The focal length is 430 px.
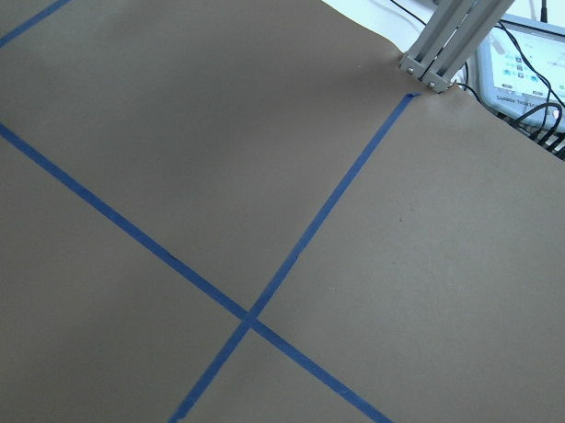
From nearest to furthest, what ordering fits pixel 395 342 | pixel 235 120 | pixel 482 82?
pixel 395 342 → pixel 235 120 → pixel 482 82

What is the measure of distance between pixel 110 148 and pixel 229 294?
0.644 feet

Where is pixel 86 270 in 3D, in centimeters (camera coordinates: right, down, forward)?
(-18.0, 5.5, 39.0)

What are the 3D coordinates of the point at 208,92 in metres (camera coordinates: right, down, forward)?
(-0.085, -0.137, 0.489)

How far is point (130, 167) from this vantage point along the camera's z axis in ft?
1.431

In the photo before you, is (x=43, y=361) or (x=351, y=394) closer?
(x=43, y=361)

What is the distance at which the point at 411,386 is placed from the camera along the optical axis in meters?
0.402

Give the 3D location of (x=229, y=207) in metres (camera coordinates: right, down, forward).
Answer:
(-0.055, -0.004, 0.439)

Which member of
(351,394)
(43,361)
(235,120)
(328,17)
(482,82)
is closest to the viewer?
(43,361)

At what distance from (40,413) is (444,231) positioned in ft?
1.389

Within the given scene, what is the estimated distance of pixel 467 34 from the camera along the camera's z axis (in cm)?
46.5

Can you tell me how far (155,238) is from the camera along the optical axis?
0.413 meters

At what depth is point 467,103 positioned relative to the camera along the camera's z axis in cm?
55.2

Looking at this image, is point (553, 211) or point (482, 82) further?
point (482, 82)

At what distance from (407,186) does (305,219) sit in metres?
0.131

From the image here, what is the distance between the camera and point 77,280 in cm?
38.5

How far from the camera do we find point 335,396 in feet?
1.266

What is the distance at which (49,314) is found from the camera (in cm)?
37.0

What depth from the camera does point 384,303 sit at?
1.405 ft

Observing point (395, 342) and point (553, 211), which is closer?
point (395, 342)

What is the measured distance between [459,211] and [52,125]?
1.481ft

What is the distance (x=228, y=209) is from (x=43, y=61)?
265 mm

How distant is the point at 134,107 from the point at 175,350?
0.262m
